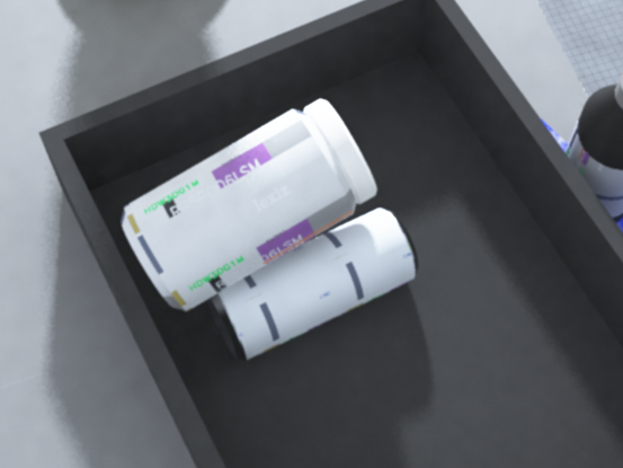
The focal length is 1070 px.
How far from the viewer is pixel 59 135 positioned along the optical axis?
27.64 inches

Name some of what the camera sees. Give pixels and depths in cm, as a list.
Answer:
- can (314, 283): 67.8 cm
- jar (248, 204): 63.0 cm
- bottle (622, 137): 66.6 cm

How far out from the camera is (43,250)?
0.748 metres

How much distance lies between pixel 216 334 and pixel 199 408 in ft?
0.172

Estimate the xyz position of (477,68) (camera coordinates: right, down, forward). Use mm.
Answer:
(115, -115, 740)

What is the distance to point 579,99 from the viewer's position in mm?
809

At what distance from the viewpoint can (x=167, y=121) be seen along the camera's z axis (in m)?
0.740

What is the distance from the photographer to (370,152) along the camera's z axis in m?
0.782

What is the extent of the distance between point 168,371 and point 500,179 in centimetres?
29.0

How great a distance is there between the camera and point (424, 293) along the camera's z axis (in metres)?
0.731

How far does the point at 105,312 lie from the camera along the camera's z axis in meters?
0.727

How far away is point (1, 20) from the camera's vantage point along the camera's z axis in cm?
83.8

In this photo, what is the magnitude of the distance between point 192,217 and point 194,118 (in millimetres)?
143

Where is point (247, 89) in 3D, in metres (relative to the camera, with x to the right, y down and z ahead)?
(-0.045, -0.102, 0.755)

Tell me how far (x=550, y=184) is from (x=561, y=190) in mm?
13
